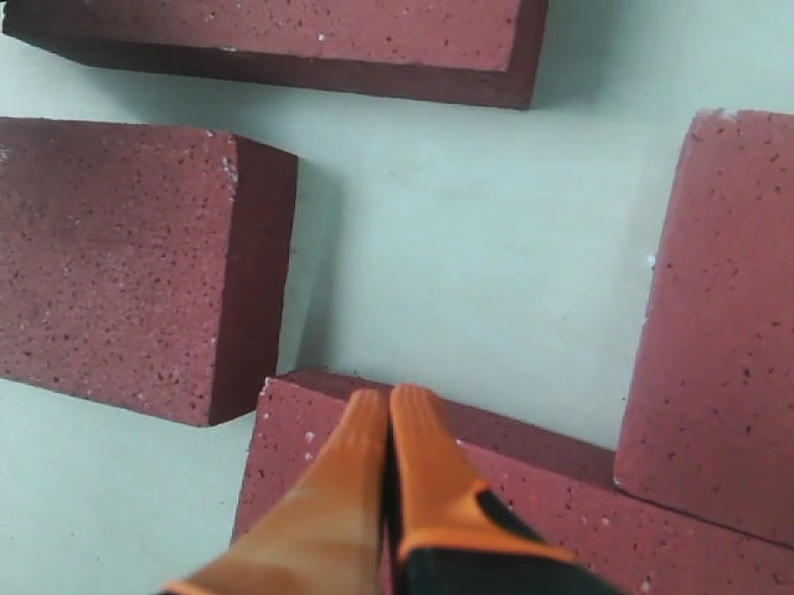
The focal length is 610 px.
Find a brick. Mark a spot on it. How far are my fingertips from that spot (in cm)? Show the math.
Where the fingertips would meet: pixel (392, 433), depth ~ 12.0 cm
Brick: pixel (144, 234), depth ~ 25.3 cm
Forward = object depth - fingertip depth = 25.3 - 12.0 = 13.3 cm
Right of the fingertips ~ -10.3 cm
Down from the fingertips ~ -4.7 cm
Straight-line distance = sqrt(forward**2 + right**2 + down**2) = sqrt(13.3**2 + (-10.3)**2 + (-4.7)**2) = 17.5 cm
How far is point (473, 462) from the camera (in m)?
0.202
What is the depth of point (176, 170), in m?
0.248
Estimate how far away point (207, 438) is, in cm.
29.9
